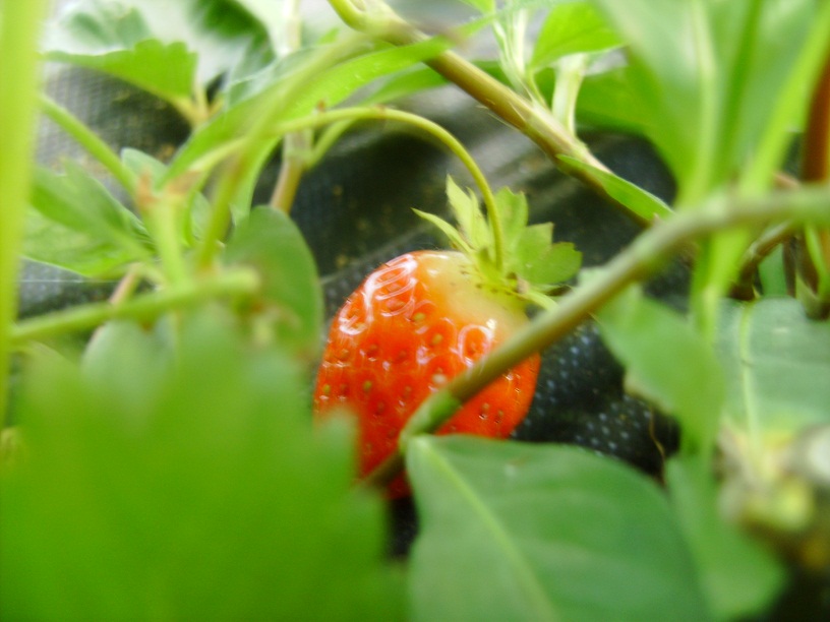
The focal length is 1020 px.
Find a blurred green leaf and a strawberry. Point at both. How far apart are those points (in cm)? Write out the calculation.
Blurred green leaf: pixel (299, 98), depth ≈ 13.1 cm
Strawberry: pixel (438, 329), depth ≈ 14.4 cm
Offset in the image plane ≈ 3.5 cm
Depth offset = 14.4 - 13.1 = 1.3 cm
Straight-line distance = √(offset in the image plane² + depth offset²) = √(3.5² + 1.3²) = 3.7 cm
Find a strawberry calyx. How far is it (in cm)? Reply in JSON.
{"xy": [508, 245], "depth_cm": 14.8}
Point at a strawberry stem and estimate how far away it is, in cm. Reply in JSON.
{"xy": [425, 128], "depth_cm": 13.1}
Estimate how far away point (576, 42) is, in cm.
16.4
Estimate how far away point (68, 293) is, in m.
0.200
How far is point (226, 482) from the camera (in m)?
0.085
